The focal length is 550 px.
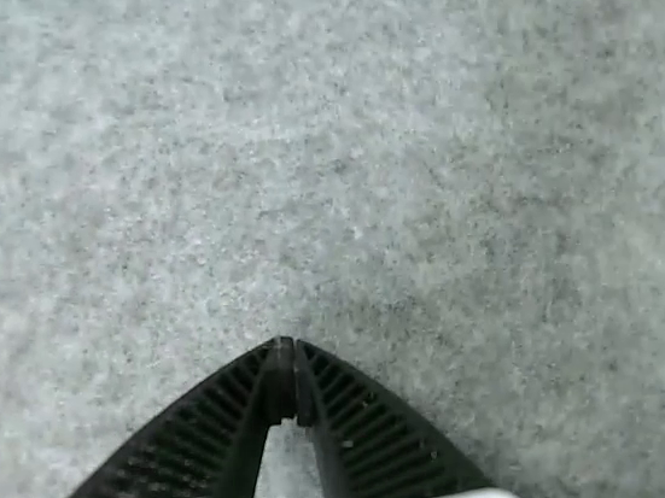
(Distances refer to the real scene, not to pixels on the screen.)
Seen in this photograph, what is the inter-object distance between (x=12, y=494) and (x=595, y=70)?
0.175 m

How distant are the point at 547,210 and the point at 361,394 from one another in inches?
2.63

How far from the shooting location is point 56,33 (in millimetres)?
142

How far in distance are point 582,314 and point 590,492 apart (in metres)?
0.041

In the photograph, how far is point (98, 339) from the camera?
0.132m

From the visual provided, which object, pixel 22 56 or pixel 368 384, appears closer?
pixel 368 384

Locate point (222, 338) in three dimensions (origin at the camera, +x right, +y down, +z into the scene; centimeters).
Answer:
(-2.7, 2.2, 13.2)

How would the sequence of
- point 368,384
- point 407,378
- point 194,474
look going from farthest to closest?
1. point 407,378
2. point 368,384
3. point 194,474

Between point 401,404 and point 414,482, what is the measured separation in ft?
0.060

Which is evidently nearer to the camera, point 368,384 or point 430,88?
point 368,384

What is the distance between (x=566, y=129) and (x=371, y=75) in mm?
50

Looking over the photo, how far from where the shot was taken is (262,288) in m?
0.133

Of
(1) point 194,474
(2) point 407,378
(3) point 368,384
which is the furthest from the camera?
(2) point 407,378

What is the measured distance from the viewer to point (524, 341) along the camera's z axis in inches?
5.17

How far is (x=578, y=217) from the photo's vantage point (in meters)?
0.135

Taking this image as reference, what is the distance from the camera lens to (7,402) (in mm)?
131

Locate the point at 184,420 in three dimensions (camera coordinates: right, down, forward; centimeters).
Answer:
(-2.7, 3.1, 9.8)

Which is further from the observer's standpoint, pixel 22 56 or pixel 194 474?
pixel 22 56

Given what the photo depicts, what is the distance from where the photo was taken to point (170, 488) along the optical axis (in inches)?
3.22

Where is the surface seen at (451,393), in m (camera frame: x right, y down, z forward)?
(0.028, 0.034, 0.130)

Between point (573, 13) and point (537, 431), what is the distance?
10.3cm

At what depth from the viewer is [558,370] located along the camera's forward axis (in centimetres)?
13.0

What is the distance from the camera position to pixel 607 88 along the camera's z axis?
138 mm
